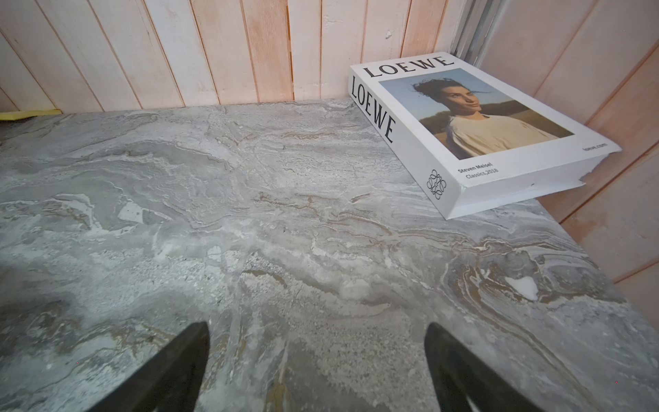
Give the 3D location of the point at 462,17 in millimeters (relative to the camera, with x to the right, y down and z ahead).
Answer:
(216, -257, 340)

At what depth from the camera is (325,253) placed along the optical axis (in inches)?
7.95

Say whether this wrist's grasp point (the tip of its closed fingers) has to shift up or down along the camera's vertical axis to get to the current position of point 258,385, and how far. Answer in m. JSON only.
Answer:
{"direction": "down", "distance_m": 0.056}

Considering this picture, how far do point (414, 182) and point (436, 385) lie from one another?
0.651 ft

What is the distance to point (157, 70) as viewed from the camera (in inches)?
13.86

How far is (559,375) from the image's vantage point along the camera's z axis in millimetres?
143

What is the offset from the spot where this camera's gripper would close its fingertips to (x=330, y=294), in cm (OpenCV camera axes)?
(1.0, 1.5, 8.4)

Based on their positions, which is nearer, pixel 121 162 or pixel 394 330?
pixel 394 330

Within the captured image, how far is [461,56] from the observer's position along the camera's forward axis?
1.202 feet

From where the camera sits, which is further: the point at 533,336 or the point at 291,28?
the point at 291,28

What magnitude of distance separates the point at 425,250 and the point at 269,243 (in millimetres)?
138

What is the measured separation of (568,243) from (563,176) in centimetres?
6.2

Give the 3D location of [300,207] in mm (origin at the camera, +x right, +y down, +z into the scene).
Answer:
(-17, 4, 237)

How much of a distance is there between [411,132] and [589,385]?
0.213 meters

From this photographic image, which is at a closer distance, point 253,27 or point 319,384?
point 319,384

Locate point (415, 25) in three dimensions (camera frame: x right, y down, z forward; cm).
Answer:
(14.6, -24.5, 34.1)

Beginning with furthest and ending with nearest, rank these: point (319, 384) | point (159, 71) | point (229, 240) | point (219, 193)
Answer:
point (159, 71)
point (219, 193)
point (229, 240)
point (319, 384)

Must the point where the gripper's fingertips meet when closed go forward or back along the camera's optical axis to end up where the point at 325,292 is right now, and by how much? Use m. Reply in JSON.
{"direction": "forward", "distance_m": 0.085}

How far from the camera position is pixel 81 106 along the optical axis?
1.243 ft

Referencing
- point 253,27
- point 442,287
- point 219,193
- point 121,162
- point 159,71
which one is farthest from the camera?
point 159,71

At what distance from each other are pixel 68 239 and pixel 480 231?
387mm

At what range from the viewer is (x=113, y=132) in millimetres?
342

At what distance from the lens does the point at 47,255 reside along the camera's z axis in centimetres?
20.8

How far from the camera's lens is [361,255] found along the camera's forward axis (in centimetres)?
19.9

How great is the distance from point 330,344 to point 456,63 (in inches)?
15.96

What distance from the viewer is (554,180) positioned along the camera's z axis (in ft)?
0.725

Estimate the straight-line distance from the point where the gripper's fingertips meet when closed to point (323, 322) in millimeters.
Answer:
77
